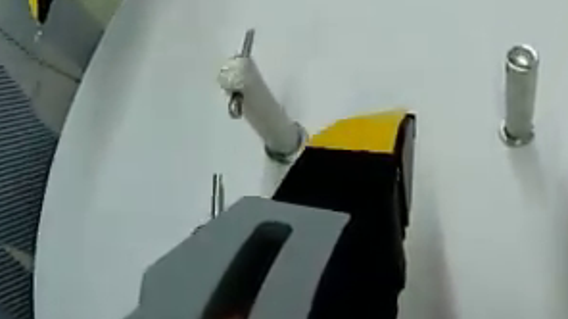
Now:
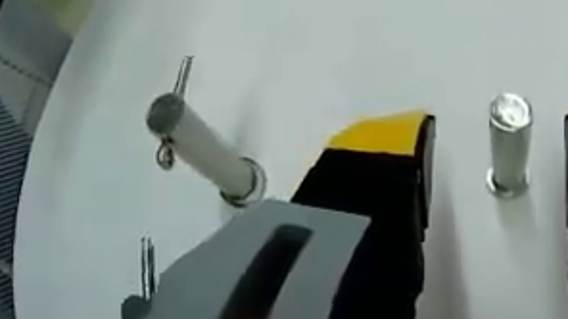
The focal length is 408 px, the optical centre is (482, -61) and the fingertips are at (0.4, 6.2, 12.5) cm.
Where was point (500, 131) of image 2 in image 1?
[515, 73]
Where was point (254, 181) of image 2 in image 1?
[297, 140]
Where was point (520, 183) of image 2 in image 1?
[528, 133]
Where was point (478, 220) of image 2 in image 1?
[483, 180]
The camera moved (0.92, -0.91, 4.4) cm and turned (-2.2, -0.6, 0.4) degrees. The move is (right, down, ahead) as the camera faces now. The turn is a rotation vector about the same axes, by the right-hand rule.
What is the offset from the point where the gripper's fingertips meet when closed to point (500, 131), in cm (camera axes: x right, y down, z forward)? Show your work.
Same point in image 1: (515, 73)
Lens distortion: too large to triangulate
Depth by eye ≈ 11.2 cm
Right of the camera ≈ 0.5 cm
Down from the camera ≈ 5.7 cm
From the fingertips = (right, down, depth) - fingertips = (0.5, 5.7, 11.2) - (0.4, 6.2, 12.5) = (0.1, -0.5, -1.3) cm
If I closed now, would that point be between the fingertips? yes
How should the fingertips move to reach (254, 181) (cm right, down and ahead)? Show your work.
Same point in image 1: (297, 140)
Lens distortion: too large to triangulate
Depth by eye ≈ 13.7 cm
Right of the camera ≈ -10.2 cm
Down from the camera ≈ 10.8 cm
From the fingertips = (right, down, depth) - fingertips = (-10.2, 10.8, 13.7) - (0.4, 6.2, 12.5) = (-10.6, 4.6, 1.2) cm
If I closed now, would that point be between the fingertips? no
